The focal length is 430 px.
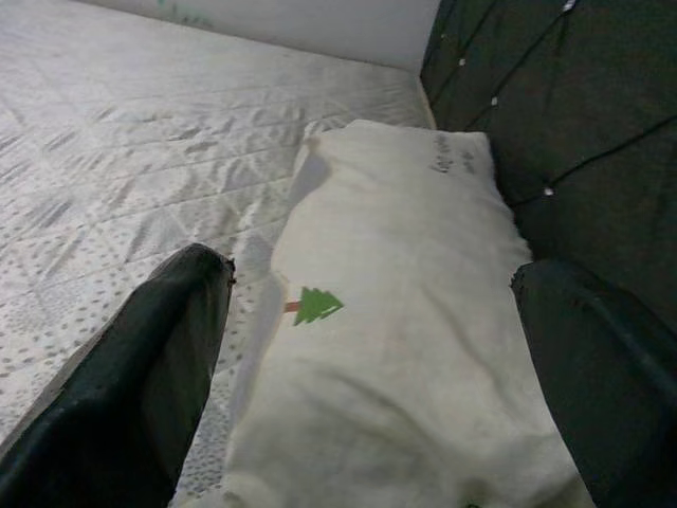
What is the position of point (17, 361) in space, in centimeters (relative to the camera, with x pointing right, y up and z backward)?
(-33.1, -11.4, -43.6)

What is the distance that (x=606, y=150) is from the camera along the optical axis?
0.453 m

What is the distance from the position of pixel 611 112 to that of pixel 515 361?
29.3 centimetres

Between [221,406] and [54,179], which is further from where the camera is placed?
[54,179]

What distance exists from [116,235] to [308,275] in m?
0.331

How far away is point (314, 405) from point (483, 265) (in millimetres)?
212

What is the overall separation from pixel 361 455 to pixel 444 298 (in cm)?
15.0

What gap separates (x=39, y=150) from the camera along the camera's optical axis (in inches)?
28.07

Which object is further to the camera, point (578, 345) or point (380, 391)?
point (380, 391)

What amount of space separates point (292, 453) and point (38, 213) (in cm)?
50.8

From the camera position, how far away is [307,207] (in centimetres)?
51.1

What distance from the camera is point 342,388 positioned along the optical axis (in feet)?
1.149

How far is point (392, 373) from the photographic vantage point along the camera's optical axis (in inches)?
13.68

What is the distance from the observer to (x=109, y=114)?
84.3cm

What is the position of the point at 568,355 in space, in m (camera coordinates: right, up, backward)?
(0.042, -0.020, -0.081)

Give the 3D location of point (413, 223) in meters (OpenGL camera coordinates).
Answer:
(0.075, 0.027, -0.455)

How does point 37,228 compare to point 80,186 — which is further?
point 80,186

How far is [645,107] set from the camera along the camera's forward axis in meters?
0.411

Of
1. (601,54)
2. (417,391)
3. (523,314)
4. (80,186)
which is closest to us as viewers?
(523,314)

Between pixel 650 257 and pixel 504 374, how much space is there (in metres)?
0.169

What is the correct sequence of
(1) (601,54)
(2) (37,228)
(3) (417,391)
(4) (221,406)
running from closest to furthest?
(3) (417,391), (4) (221,406), (1) (601,54), (2) (37,228)

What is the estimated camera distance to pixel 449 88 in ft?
3.363

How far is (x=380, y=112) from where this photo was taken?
3.597ft
